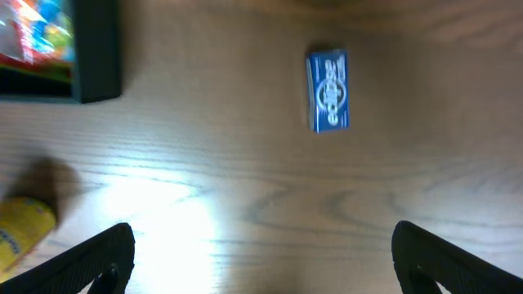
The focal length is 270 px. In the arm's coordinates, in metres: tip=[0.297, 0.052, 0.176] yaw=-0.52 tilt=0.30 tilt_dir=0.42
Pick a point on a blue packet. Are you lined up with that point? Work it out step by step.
Blue packet: at (328, 62)
Spot straight below the gripper: (227, 146)
Gap right in the image ≈ 0.095 m
Gap up in the image ≈ 0.084 m
Image right, in the arm's axes = (cos(yaw), sin(yaw)) = (cos(-0.52), sin(-0.52)) = (0.868, -0.497)
Image up, in the arm's axes = (-sin(yaw), cos(yaw)) = (0.497, 0.868)
Move = gap right · image right + gap up · image up = 0.095 · (0.868, -0.497) + 0.084 · (0.497, 0.868) = (0.124, 0.026) m
Target = tip + move = (0.297, 0.052) + (0.124, 0.026) = (0.421, 0.078) m
Distance to move = √(0.124² + 0.026²) = 0.127 m
Lined up (within 0.02 m)? 0.127 ≥ 0.02, so no
